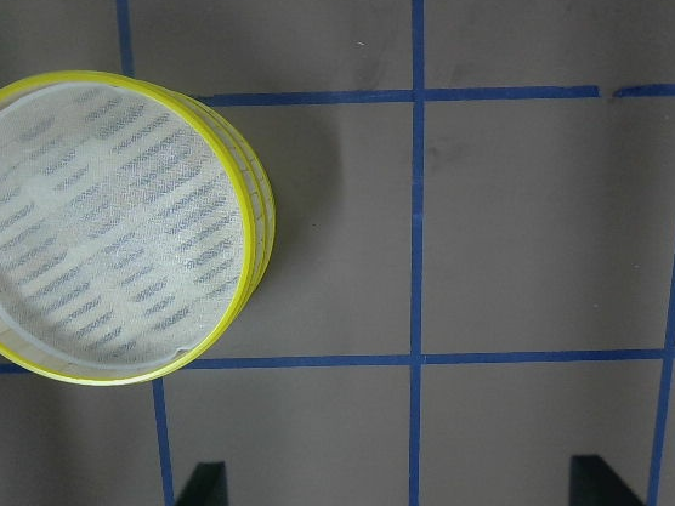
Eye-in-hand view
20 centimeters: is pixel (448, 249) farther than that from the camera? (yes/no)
Yes
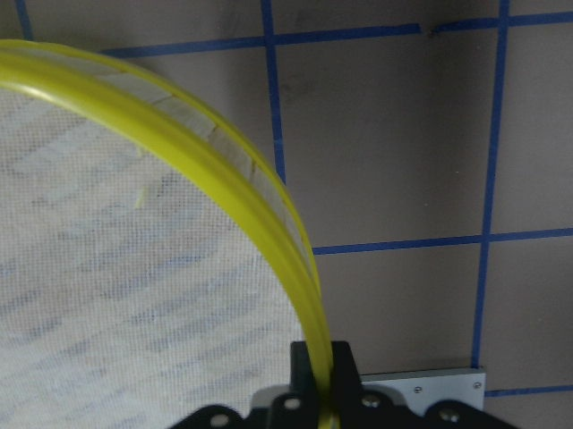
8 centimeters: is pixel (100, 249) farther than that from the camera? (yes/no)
Yes
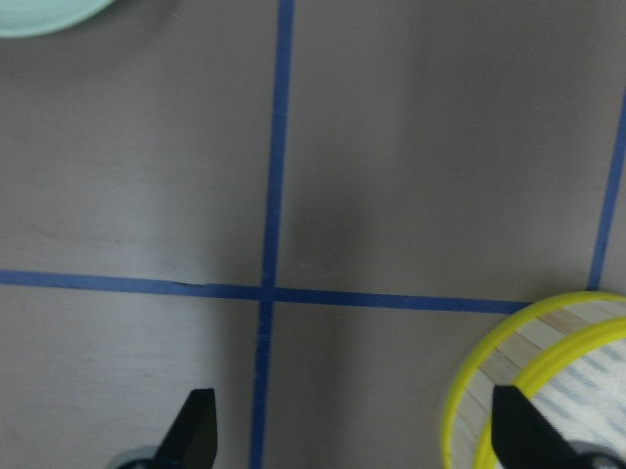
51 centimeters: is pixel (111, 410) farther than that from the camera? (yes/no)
No
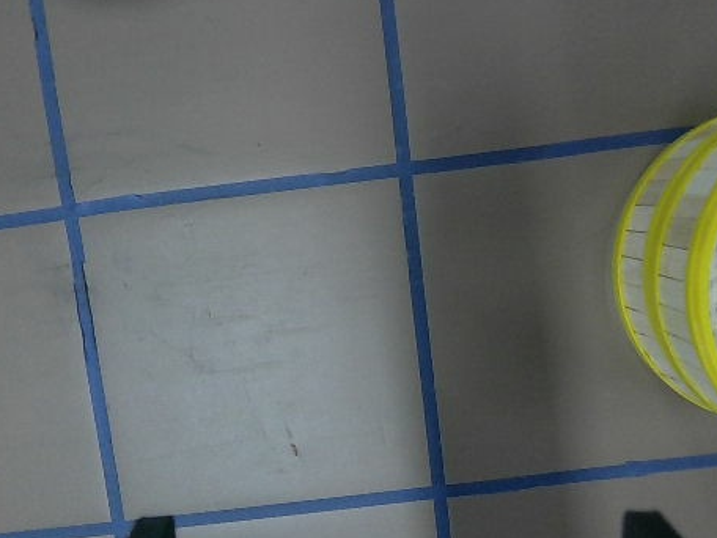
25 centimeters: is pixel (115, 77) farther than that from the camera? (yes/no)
Yes
